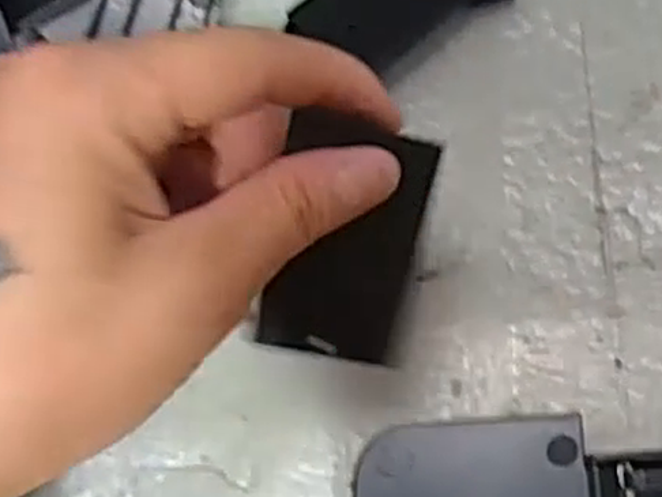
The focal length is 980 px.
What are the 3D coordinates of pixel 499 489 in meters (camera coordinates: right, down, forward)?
(0.043, 0.061, 0.245)

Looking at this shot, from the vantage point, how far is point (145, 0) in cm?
30.9

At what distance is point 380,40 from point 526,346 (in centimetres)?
10.6

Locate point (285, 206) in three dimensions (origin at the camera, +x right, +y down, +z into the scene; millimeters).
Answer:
(-9, -9, 208)

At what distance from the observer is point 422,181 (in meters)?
0.234

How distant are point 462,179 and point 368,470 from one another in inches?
3.64

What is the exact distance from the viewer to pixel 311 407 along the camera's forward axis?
0.280 m

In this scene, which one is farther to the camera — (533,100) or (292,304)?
(533,100)

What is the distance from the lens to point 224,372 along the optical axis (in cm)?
28.6

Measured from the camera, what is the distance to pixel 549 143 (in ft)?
0.956

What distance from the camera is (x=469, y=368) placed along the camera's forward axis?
27.7 cm

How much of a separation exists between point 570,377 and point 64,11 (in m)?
0.185

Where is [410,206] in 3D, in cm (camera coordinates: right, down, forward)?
(1.9, -1.0, 23.6)

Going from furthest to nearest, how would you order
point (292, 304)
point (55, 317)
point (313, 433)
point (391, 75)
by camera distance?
point (391, 75) > point (313, 433) > point (292, 304) > point (55, 317)

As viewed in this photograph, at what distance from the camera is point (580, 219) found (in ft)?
0.929

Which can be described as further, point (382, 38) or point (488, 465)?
point (382, 38)

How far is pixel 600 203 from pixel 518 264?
0.031 m

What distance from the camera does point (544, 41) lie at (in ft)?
0.990

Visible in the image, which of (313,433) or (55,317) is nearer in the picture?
(55,317)

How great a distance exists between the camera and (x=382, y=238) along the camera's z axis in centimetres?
23.8

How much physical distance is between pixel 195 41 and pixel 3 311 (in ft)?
0.203

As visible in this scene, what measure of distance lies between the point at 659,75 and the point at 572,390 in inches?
3.98

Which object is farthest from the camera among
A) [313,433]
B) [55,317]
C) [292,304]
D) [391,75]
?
[391,75]
